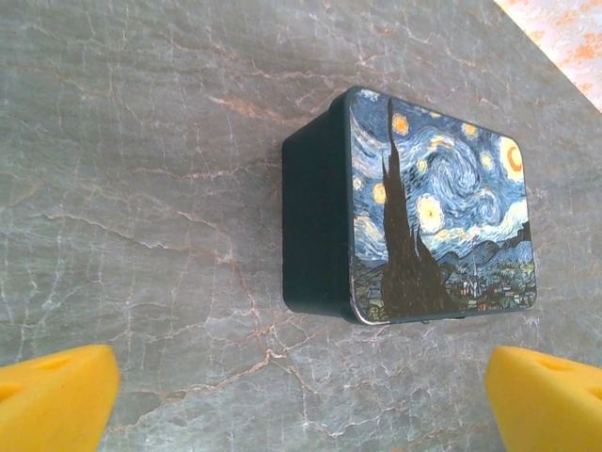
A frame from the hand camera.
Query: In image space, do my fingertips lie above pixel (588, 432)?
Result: yep
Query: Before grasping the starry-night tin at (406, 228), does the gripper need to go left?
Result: nope
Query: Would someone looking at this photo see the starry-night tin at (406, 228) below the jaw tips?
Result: nope
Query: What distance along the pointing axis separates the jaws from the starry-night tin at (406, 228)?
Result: approx. 116 mm
